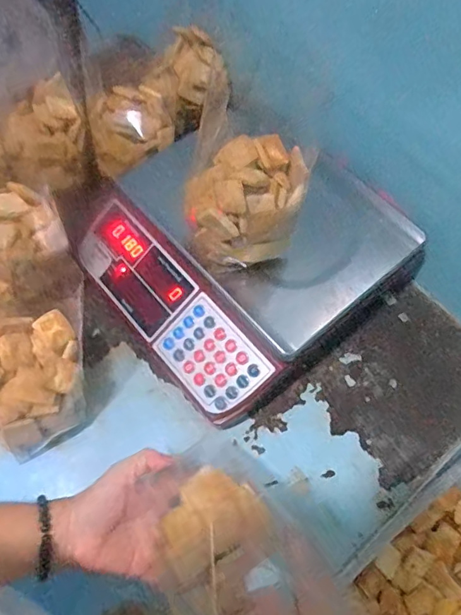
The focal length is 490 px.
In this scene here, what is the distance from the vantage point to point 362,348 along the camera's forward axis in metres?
0.617

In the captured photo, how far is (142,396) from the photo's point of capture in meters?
0.580

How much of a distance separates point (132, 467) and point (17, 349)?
0.544 ft

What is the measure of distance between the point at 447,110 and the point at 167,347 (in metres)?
0.512

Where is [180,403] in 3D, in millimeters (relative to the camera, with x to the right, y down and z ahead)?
(-58, 112, 580)

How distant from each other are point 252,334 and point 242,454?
5.58 inches

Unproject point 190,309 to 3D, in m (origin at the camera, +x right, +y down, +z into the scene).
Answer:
(-0.045, 0.002, 0.550)

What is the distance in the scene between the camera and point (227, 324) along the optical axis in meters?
0.535

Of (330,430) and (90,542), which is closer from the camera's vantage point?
(90,542)

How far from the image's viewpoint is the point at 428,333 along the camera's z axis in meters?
0.638

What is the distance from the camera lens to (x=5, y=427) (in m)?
0.485

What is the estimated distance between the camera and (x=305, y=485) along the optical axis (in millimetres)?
540

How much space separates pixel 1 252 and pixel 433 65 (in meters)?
0.610

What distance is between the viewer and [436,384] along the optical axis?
0.604 metres

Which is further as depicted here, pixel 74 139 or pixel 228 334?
pixel 74 139

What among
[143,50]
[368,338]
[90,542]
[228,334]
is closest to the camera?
[90,542]

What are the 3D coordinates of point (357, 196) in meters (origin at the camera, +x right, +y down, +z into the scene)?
(0.146, -0.127, 0.565)

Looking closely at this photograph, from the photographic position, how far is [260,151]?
0.462 metres

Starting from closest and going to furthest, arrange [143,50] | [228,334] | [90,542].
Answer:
[90,542]
[228,334]
[143,50]

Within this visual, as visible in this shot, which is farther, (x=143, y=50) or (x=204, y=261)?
(x=143, y=50)

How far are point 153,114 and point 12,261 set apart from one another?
25.6 cm

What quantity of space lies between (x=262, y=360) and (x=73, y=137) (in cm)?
37.0

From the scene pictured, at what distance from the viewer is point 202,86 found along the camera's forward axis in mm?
691
